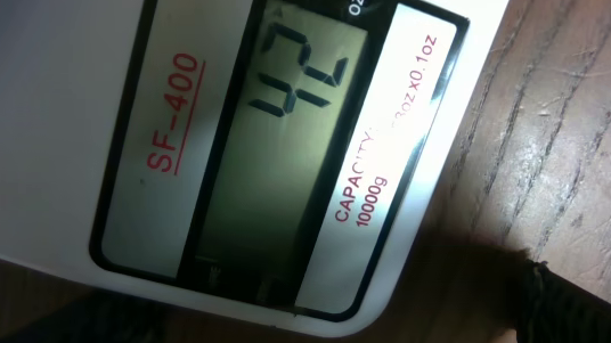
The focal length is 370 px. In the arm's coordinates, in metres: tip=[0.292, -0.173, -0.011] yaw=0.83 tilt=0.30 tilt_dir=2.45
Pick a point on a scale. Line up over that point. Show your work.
Scale: at (222, 94)
Where the gripper would land: (339, 290)
Offset right in the image ≈ -0.022 m
Offset up in the image ≈ 0.049 m
Image right, in the arm's axes = (cos(yaw), sin(yaw)) = (cos(0.83), sin(0.83)) = (0.675, 0.738)
Image up, in the arm's axes = (-sin(yaw), cos(yaw)) = (-0.738, 0.675)
Move = offset right × image right + offset up × image up = -0.022 × (0.675, 0.738) + 0.049 × (-0.738, 0.675) = (-0.051, 0.017) m
Goal = tip + move = (0.292, -0.173) + (-0.051, 0.017) = (0.241, -0.156) m
Distance to move = √((-0.051)² + 0.017²) = 0.054 m
Lined up to begin with (within 0.02 m)? 0.054 ≥ 0.02, so no
